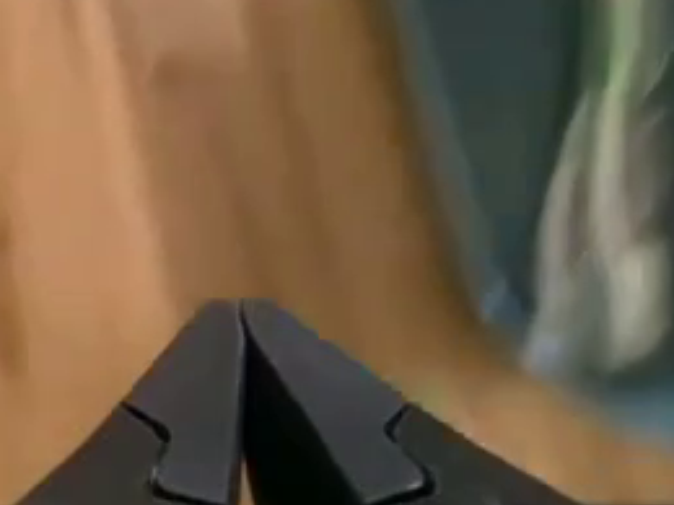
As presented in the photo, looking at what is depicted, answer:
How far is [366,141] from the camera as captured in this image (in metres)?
0.271

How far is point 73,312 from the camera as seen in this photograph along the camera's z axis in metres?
0.246

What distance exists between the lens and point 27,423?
0.240 meters

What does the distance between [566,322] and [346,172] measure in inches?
3.00

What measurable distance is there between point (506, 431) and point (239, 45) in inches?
5.65

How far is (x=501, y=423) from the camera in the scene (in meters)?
0.267

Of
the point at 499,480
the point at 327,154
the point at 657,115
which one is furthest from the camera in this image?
the point at 327,154

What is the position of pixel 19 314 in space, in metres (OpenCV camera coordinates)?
(-0.096, 0.019, 0.243)

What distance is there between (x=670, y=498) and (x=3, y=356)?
0.200 metres

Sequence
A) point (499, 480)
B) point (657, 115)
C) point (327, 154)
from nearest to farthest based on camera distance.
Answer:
point (499, 480) → point (657, 115) → point (327, 154)

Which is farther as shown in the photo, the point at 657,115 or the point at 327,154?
the point at 327,154

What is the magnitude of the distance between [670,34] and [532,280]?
0.319ft

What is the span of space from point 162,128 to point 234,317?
0.174 m

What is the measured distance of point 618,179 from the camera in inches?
9.76

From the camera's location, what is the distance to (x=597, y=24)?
0.824 feet

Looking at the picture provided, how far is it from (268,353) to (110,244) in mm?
176

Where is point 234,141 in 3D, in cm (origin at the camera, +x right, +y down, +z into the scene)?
(-3.3, -3.5, 26.2)

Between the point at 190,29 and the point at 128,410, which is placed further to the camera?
the point at 190,29

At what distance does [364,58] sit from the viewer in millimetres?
274

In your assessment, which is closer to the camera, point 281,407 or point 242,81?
point 281,407

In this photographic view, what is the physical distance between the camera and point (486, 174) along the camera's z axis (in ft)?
0.893

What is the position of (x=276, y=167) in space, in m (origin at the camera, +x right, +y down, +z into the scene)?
(-0.020, -0.027, 0.264)

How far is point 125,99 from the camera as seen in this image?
10.13 inches
